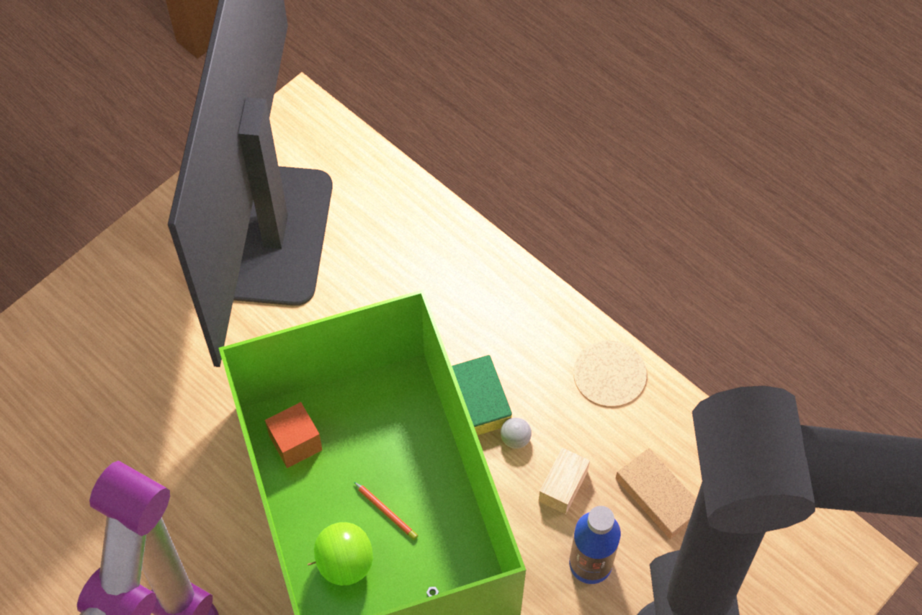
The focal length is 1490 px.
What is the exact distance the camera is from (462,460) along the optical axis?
1.911m

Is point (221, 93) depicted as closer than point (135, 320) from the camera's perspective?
Yes

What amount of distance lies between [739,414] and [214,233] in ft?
2.423

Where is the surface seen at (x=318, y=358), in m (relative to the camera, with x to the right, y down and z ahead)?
(-0.182, 0.065, 1.897)

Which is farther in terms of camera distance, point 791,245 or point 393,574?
point 791,245

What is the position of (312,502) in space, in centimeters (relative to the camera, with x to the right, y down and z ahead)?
(-18.7, 24.7, 188.4)

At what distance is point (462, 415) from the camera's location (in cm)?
179.2

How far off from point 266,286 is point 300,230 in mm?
100

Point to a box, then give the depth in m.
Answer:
(658, 492), 1.868 m

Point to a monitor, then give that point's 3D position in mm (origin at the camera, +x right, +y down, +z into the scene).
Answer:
(243,176), at (-275, -166, 1878)

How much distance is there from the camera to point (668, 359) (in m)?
2.771

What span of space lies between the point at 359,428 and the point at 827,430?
78.8 cm

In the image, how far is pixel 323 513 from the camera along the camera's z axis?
1.876m

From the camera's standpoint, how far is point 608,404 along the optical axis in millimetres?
1948

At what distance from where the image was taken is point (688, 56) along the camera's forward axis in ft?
10.209

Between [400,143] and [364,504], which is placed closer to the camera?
[364,504]

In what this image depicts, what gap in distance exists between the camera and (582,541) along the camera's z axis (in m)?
1.739

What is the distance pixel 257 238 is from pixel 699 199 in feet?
3.814

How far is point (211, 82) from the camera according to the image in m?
1.657
